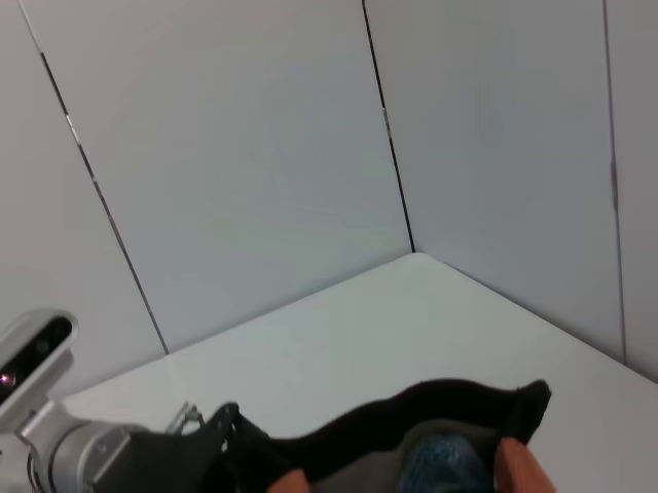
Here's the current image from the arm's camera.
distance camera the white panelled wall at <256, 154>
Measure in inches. It's about 32.9 in away.
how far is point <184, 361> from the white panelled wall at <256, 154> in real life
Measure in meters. About 0.293 m apart.
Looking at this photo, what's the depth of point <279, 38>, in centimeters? 79.9 cm from the camera.
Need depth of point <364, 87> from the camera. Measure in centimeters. Estimated at 86.7 cm.
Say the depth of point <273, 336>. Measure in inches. It's about 33.1 in away.
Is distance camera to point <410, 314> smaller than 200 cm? Yes.
